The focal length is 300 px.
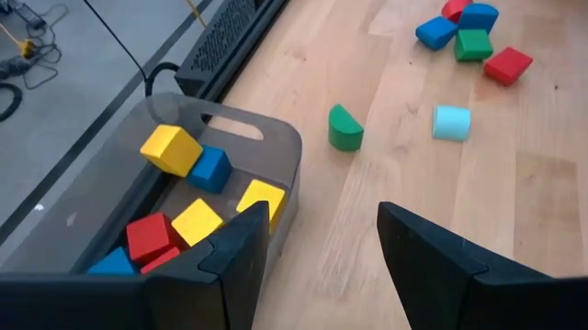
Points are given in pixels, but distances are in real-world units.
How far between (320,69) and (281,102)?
66 mm

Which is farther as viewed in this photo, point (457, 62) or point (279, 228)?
point (457, 62)

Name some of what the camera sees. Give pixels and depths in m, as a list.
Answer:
- green half-round (346,128): 0.267 m
- cyan block (451,123): 0.278 m

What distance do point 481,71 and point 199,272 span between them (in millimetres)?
374

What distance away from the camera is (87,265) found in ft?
0.754

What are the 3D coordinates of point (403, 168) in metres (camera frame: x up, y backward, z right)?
(0.000, -0.275, 0.099)

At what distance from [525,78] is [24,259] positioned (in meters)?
0.466

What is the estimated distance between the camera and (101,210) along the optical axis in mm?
234

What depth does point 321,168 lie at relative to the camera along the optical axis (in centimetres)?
28.2

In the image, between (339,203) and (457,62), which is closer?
(339,203)

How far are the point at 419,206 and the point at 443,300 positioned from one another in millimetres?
201

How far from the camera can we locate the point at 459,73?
329 millimetres

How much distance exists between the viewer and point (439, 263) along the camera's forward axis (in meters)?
0.068

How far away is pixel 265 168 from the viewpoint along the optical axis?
270mm

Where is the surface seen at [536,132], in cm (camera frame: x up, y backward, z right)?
(3.4, -28.3, 23.0)

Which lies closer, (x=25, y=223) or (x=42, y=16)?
(x=25, y=223)

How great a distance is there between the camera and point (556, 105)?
0.296 metres

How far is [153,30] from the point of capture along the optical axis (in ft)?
6.108
